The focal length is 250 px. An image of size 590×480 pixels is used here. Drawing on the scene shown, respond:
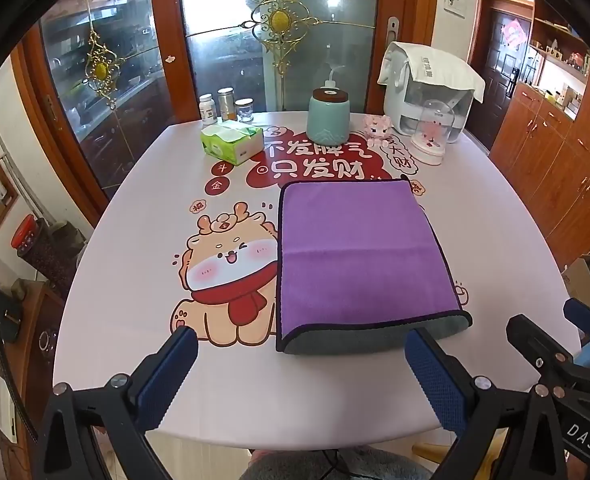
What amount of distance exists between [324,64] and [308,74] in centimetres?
6.8

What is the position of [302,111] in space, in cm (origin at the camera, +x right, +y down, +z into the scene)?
(2.5, -44.2, 77.0)

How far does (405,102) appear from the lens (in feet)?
1.90

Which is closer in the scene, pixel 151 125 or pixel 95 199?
pixel 151 125

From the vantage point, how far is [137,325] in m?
0.32

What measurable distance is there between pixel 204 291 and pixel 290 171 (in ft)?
1.05

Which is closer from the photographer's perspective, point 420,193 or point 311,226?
point 311,226

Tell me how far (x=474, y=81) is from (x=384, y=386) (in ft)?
2.67

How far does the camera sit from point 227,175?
53.9 cm

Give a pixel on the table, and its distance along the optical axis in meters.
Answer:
(131, 360), 0.284 meters

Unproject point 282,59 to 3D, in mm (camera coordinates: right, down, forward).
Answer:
(-43, -595, 655)

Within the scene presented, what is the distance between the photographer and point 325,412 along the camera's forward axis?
25.0cm

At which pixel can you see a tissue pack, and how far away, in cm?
(231, 140), 51.8 cm

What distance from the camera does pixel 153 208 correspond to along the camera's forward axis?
19.06 inches

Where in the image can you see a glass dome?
(430, 134)

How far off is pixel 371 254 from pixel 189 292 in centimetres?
29.7

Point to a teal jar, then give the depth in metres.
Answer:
(327, 116), 0.544 metres

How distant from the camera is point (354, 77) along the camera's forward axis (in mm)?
710

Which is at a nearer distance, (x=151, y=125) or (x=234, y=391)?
(x=234, y=391)

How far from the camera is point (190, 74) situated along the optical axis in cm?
64.2

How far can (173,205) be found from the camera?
48.3cm
